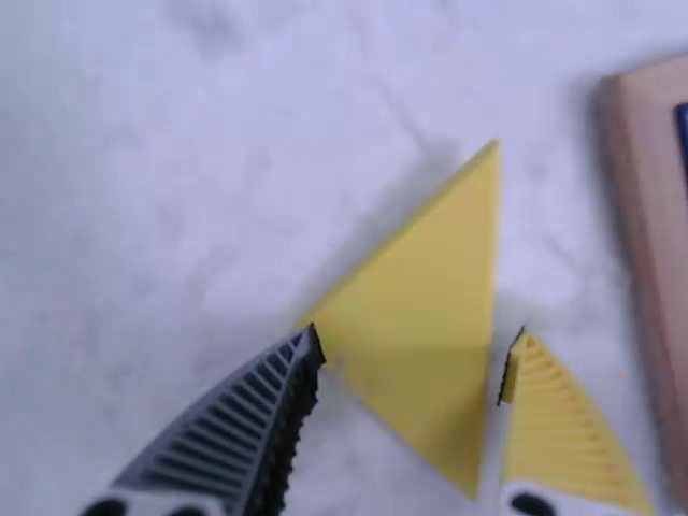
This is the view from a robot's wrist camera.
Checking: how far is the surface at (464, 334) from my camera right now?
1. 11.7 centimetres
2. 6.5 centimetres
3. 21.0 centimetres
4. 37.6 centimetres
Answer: 1.
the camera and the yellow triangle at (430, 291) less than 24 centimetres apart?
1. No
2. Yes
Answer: 2.
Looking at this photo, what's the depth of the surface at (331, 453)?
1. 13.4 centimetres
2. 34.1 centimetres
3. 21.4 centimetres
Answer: 1.
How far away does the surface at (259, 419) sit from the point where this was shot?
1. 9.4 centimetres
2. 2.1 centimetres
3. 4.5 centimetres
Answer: 1.
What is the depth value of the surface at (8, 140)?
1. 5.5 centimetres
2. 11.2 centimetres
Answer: 2.
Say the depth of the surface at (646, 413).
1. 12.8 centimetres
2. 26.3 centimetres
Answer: 1.
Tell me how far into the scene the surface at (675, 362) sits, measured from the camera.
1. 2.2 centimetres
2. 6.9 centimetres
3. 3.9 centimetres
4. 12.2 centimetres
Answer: 4.
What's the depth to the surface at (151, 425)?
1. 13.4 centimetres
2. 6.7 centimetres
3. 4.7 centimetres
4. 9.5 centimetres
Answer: 1.
